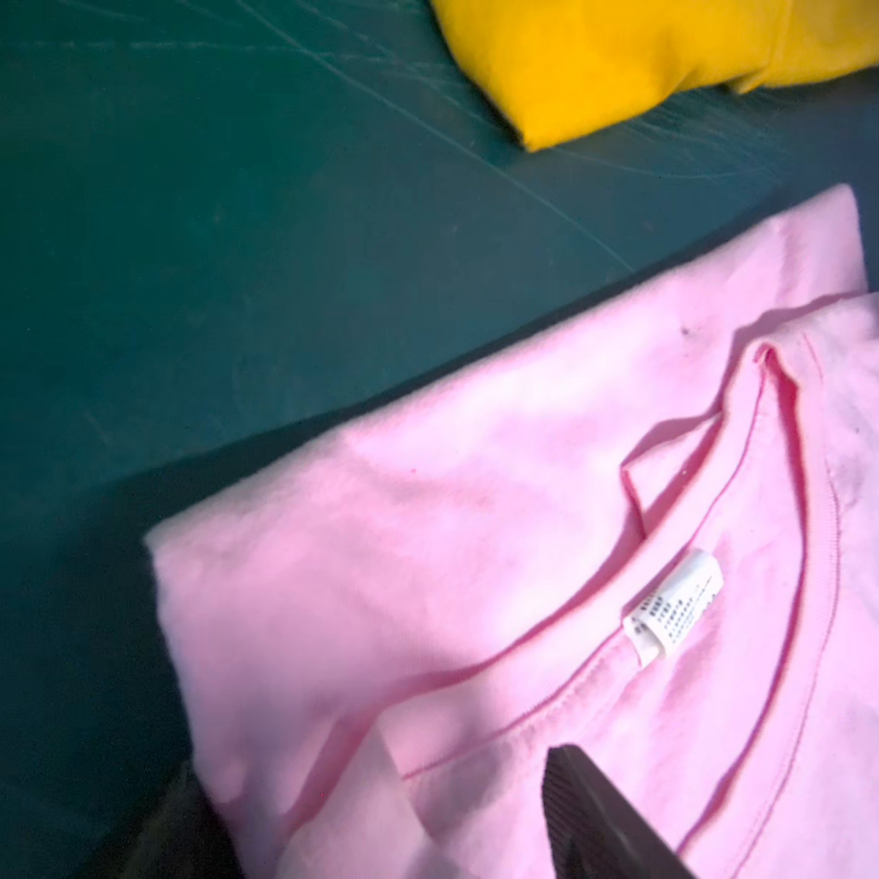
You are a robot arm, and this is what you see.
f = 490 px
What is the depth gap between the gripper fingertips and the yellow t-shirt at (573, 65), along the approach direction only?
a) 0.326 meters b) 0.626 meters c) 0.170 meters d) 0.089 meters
d
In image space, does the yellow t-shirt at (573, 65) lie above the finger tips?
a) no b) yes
b
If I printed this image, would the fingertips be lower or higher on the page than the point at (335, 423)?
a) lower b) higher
a
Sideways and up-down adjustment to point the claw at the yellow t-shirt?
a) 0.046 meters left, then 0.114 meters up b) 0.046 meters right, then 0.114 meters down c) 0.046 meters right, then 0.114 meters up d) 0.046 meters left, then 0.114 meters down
c
